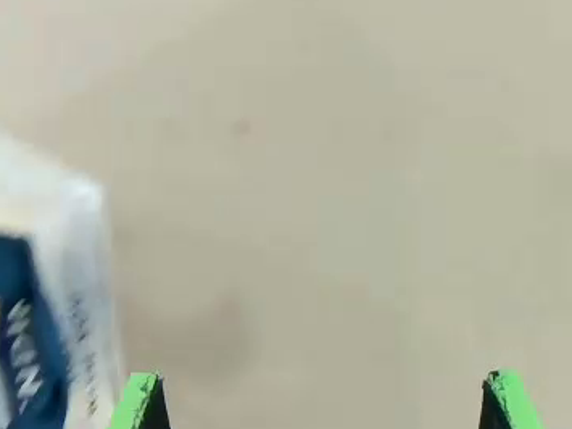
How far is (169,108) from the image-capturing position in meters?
0.453

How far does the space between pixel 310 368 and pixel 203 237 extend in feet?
0.433

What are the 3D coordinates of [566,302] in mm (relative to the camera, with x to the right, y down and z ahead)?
(250, 79, 475)

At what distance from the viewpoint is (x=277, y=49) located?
1.526 ft

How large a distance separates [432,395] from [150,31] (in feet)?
1.248

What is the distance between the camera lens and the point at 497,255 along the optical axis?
0.471 m

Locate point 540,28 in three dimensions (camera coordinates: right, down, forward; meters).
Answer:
(0.236, -0.178, 0.492)

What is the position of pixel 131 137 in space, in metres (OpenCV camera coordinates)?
(-0.123, -0.060, 0.448)

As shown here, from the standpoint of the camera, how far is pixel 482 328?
46.5 cm

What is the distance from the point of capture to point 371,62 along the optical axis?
472mm

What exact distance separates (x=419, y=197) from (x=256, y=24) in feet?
0.645

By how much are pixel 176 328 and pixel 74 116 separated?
185mm

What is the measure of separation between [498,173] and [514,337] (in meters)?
0.144

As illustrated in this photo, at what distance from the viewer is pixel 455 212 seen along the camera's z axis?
0.470m

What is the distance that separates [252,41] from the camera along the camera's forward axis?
464mm

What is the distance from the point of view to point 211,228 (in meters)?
0.450

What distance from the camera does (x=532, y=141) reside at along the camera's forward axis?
48.2 centimetres

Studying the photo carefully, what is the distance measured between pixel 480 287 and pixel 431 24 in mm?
233
